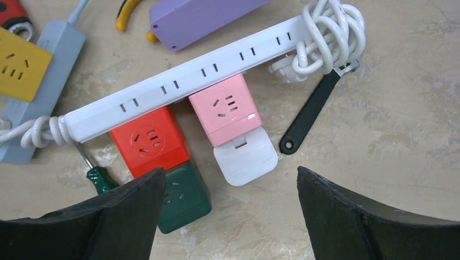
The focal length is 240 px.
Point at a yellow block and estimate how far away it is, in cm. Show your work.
Location: (24, 59)
Endpoints: (3, 93), (26, 41)
Size in the image = √((26 − 3)² + (93 − 41)²) = 57 px
Physical size ≈ 5.6 cm
Depth = focal length × physical size / size in the image = 240 × 5.6 / 57 = 23.6 cm
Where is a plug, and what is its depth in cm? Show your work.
Location: (222, 103)
Endpoints: (200, 122), (252, 98)
Size in the image = √((252 − 200)² + (122 − 98)²) = 57 px
Physical size ≈ 5.7 cm
Depth = focal length × physical size / size in the image = 240 × 5.7 / 57 = 24.0 cm
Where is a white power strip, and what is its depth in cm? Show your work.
Location: (90, 121)
Endpoints: (180, 65), (192, 94)
Size in the image = √((192 − 180)² + (94 − 65)²) = 31 px
Physical size ≈ 3.0 cm
Depth = focal length × physical size / size in the image = 240 × 3.0 / 31 = 23.2 cm
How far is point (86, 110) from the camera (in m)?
0.216
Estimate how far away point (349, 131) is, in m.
0.312
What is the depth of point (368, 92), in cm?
32.1
